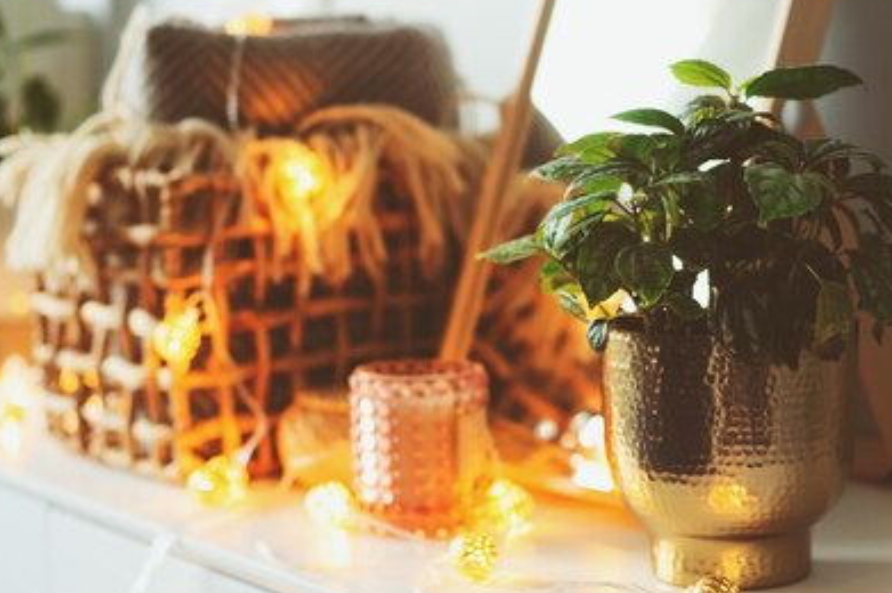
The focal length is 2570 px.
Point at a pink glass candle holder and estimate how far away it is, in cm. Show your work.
Location: (418, 441)
Edge pixels: (418, 361), (418, 530)
Apparent size = 530 - 361 = 169 px
Physical size: about 9.6 cm
Depth = focal length * physical size / apparent size = 2570 * 9.6 / 169 = 146.0 cm
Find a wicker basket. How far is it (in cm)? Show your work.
Location: (265, 327)
Edge pixels: (37, 327), (580, 327)
Apparent size = 580 - 37 = 543 px
Physical size: about 33.9 cm
Depth = focal length * physical size / apparent size = 2570 * 33.9 / 543 = 160.4 cm
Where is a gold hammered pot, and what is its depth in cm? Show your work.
Location: (724, 455)
Edge pixels: (621, 329), (811, 566)
Apparent size = sqrt((811 - 621)^2 + (566 - 329)^2) = 304 px
Physical size: about 15.3 cm
Depth = focal length * physical size / apparent size = 2570 * 15.3 / 304 = 129.3 cm
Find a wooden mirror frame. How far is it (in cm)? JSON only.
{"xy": [783, 49], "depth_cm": 142.2}
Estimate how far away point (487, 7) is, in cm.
181.4
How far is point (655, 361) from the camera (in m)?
1.294
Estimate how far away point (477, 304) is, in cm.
161.1
